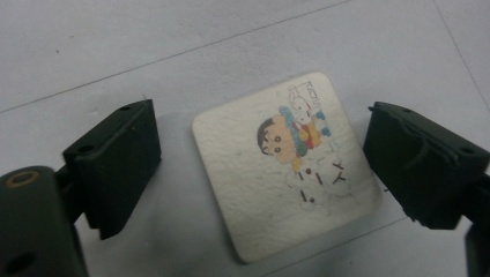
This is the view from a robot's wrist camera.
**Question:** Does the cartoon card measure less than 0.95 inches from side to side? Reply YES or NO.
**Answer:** NO.

